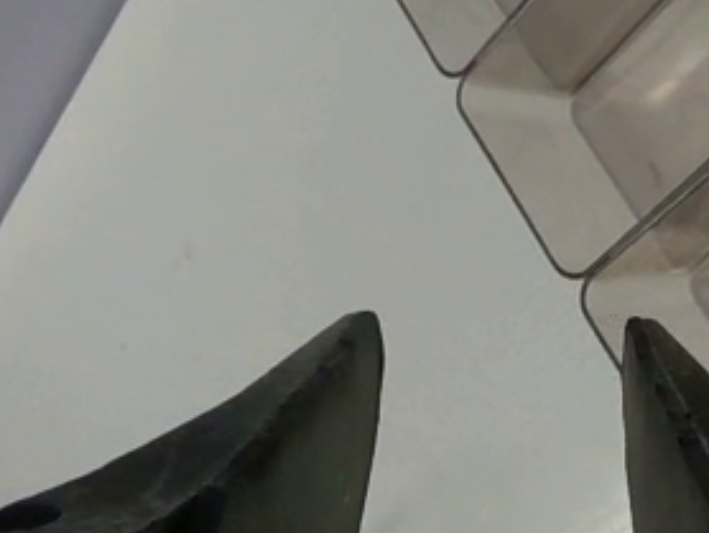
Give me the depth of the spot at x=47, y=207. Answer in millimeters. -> The depth is 640mm.
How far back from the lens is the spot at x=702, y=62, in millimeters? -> Estimated at 314mm.
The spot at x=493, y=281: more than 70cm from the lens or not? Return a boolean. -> False
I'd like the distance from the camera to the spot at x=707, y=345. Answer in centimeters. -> Around 31.5cm.
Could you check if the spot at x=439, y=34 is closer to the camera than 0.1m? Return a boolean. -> False
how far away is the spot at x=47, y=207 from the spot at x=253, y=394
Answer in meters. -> approx 0.554m
